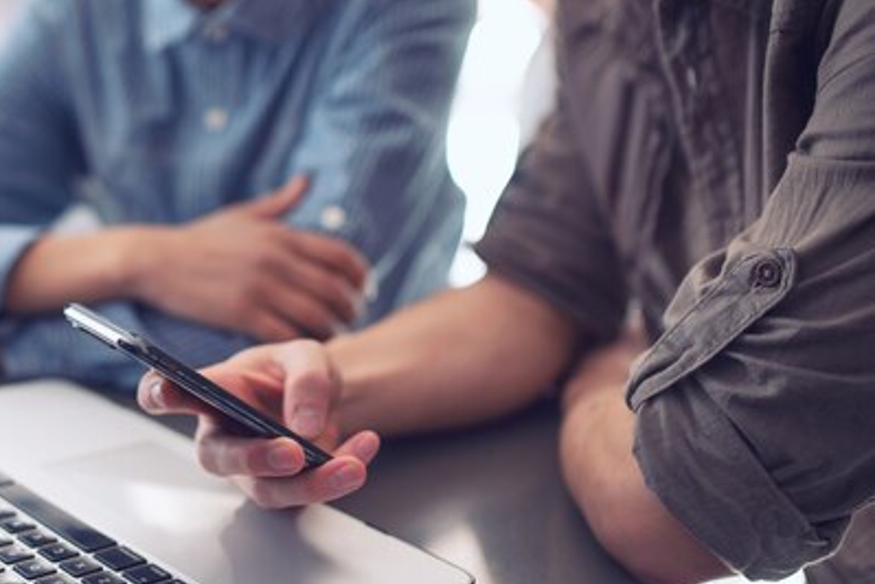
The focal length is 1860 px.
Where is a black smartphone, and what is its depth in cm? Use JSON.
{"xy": [189, 380], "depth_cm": 84.5}
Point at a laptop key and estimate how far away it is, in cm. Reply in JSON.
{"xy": [53, 517], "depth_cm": 94.6}
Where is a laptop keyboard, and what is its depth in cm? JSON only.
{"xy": [9, 560], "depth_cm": 88.9}
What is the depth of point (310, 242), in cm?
130.7
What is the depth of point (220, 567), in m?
0.890
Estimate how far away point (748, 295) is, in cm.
85.1
